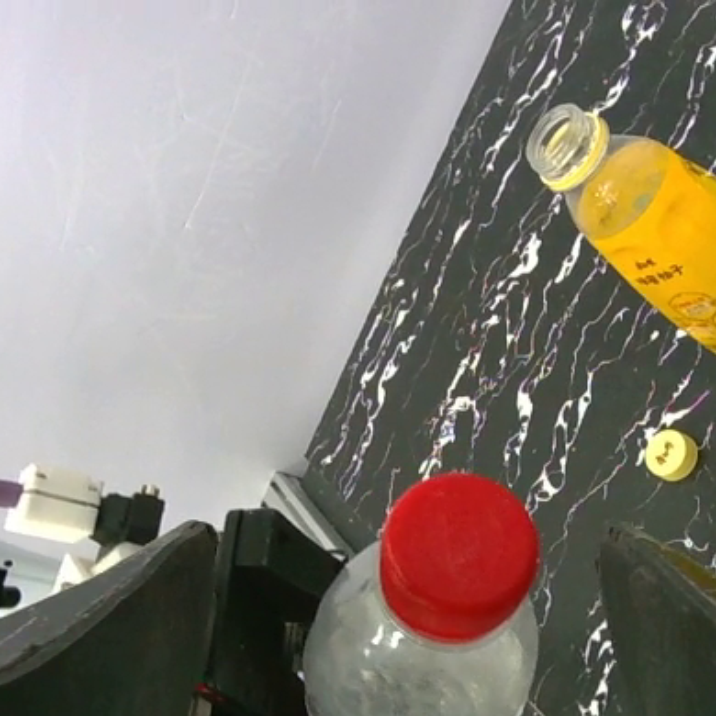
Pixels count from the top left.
Input: After a horizontal flip of the picture, would the red cap near (x=458, y=564) sit further to the right or left than the yellow cap near (x=671, y=458)?
Output: right
Input: If this photo were converted to a disparity image with closer points shown lighter, which would be darker, the red cap near (x=458, y=564) or the orange juice bottle near (x=702, y=252)?
Output: the orange juice bottle
Input: If the column index for the orange juice bottle near (x=702, y=252) were accidentally copied from the red cap near (x=458, y=564), would it be too small or too large, with columns numbered left to right?
Output: too small
Input: Swinging the camera left or right: which one points it more away from the yellow cap near (x=671, y=458)?
Output: left
Input: In a depth map where nearer surfaces are rendered brighter, which of the yellow cap near (x=671, y=458) or the red cap near (x=458, y=564) would appear darker?
Output: the yellow cap
Input: To shove the orange juice bottle near (x=702, y=252) toward the middle of the image, which side of it do you press on, right or left?
Output: right
